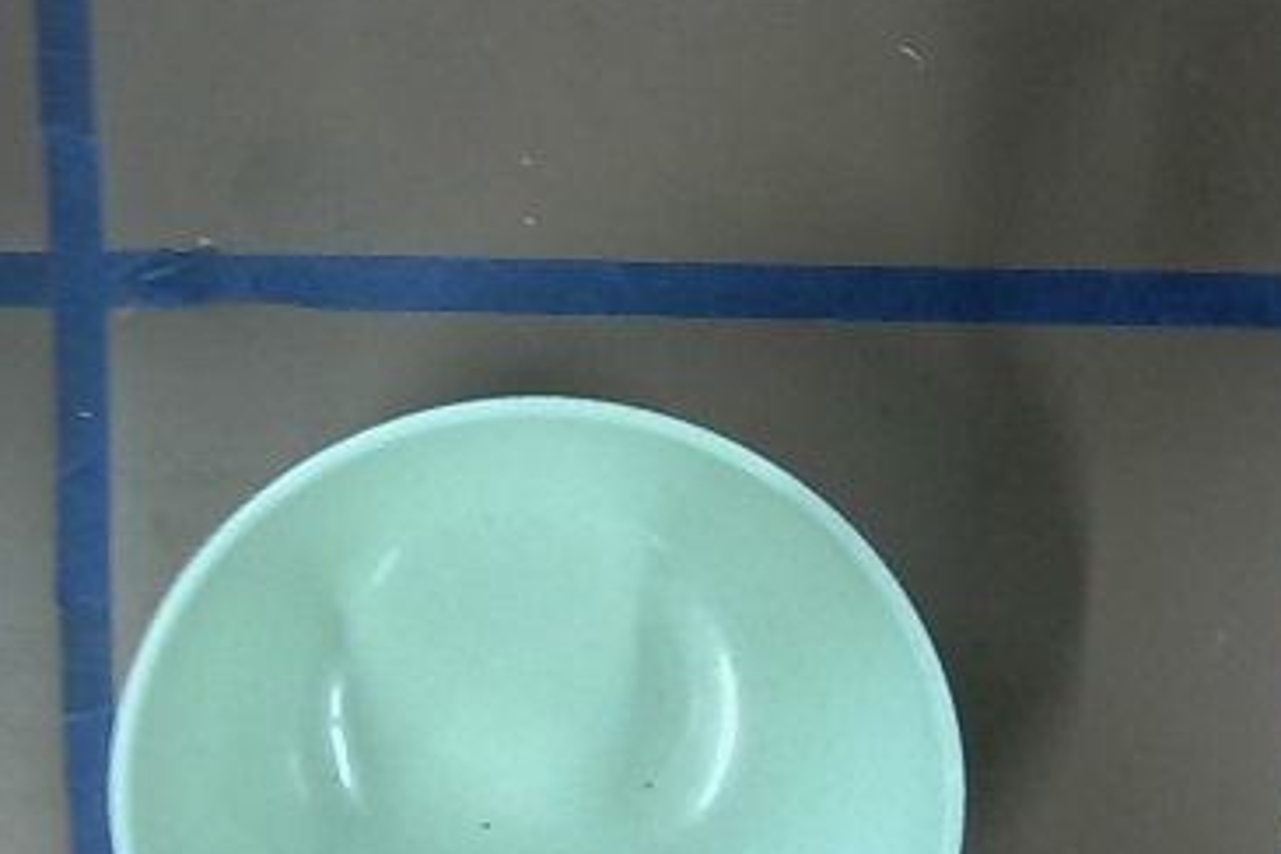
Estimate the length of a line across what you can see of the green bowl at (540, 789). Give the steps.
Real size ~ 13.5 cm
Opposite edges: (113, 830), (960, 759)
Size in the image = sqrt((960 - 113)**2 + (830 - 759)**2) = 850 px
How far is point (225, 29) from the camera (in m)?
0.284
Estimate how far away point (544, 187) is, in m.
0.289
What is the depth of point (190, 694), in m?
0.272
